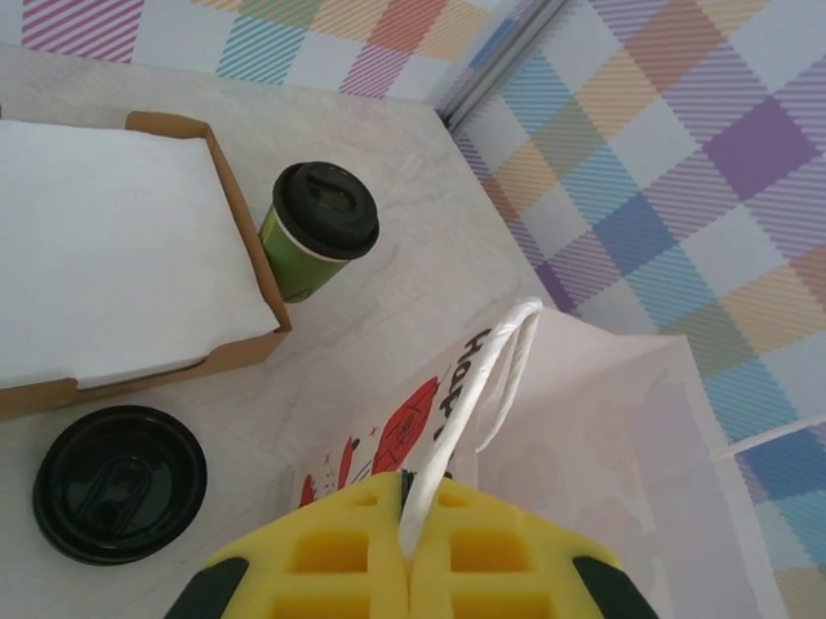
which way does the brown box at (53, 393) need to move to get to the cup at (319, 226)? left or right?
Options: left | right
right
For the cup at (319, 226), the stationary target, which direction must the black lid at (121, 477) be moved horizontally in the image?
Options: left | right
right
For reaching the cup at (319, 226), does the brown box at (53, 393) go up or down in the picture?
Options: up | down
up
Is a gripper opening of 0.042 meters too small to fit around the cup at (319, 226)?
Options: No | Yes
Yes
Determine whether the cup at (319, 226) is down or up from the black lid at (121, 477) in the image.
Options: down | up
up
